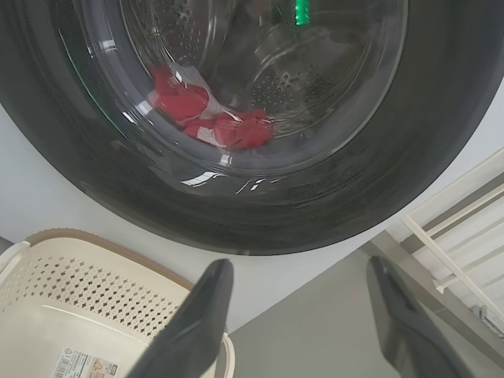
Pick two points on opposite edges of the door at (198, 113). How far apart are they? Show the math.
Actual size ≈ 47.4 cm
Opposite edges: (8, 113), (485, 113)
Size in the image = 485 - 8 = 477 px
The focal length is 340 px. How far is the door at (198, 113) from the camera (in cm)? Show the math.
Depth = focal length × actual size / size in the image = 340 × 47.4 / 477 = 33.8 cm
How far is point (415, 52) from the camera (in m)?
0.312
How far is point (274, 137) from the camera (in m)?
0.442
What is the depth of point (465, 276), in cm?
175.3
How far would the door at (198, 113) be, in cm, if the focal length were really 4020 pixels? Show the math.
Depth = focal length × actual size / size in the image = 4020 × 47.4 / 477 = 399.5 cm
